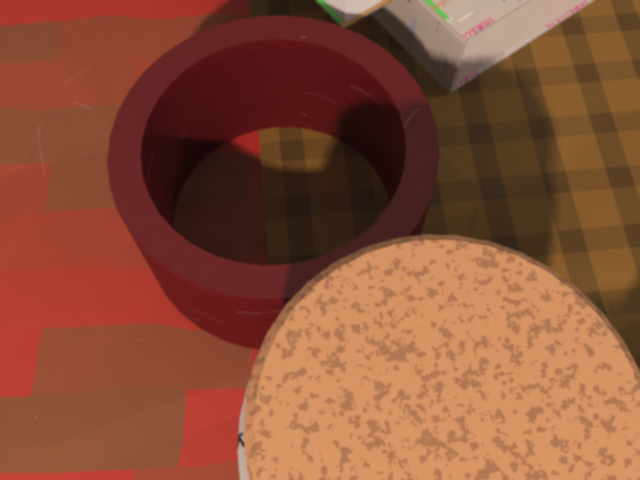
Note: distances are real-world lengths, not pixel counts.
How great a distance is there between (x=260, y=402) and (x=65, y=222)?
15.9 cm

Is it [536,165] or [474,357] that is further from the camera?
[536,165]

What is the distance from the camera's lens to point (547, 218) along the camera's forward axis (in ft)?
0.813

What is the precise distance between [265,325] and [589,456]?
109mm

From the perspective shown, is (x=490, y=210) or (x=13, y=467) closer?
(x=13, y=467)

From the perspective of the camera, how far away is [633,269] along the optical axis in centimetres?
23.9

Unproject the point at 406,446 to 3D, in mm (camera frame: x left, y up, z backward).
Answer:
(-14, -33, -114)

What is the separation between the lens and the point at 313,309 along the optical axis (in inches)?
4.89

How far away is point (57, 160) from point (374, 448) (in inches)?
7.55

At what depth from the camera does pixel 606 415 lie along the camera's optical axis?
0.116m

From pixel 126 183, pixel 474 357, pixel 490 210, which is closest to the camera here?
pixel 474 357

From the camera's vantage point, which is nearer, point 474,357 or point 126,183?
point 474,357

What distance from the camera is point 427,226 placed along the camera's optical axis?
247mm

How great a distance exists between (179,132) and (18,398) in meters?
0.099

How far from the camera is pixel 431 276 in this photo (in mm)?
127

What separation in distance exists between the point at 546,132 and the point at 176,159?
0.440ft

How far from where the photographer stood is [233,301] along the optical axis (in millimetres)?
189

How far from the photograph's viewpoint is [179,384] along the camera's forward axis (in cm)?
22.7

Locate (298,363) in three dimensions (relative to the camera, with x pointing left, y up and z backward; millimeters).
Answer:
(4, -21, -120)

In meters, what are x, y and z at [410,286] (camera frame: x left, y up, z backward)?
(-0.016, -0.008, -0.126)

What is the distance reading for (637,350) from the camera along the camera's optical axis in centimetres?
22.8

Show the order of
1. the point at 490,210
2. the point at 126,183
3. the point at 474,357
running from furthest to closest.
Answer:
the point at 490,210 > the point at 126,183 > the point at 474,357
